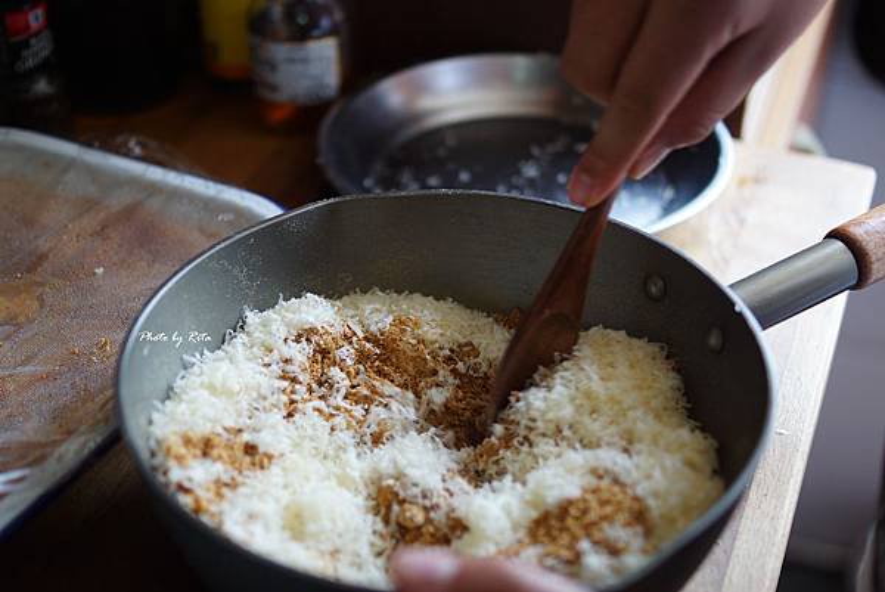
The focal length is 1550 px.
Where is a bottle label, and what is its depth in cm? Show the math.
Location: (297, 70)
Endpoints: (252, 68), (339, 71)
Span in the image = √((339 − 252)² + (71 − 68)²) = 87 px
Real span ≈ 4.9 cm
Depth = focal length × real span ÷ span in the image = 1550 × 4.9 ÷ 87 = 87.3 cm
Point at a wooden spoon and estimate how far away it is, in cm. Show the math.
Location: (550, 315)
Endpoints: (477, 442), (615, 191)
Span in the image = √((615 − 477)² + (442 − 191)²) = 286 px
Real span ≈ 11.7 cm
Depth = focal length × real span ÷ span in the image = 1550 × 11.7 ÷ 286 = 63.4 cm
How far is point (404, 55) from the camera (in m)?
0.97
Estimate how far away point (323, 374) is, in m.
0.64
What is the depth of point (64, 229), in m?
0.75
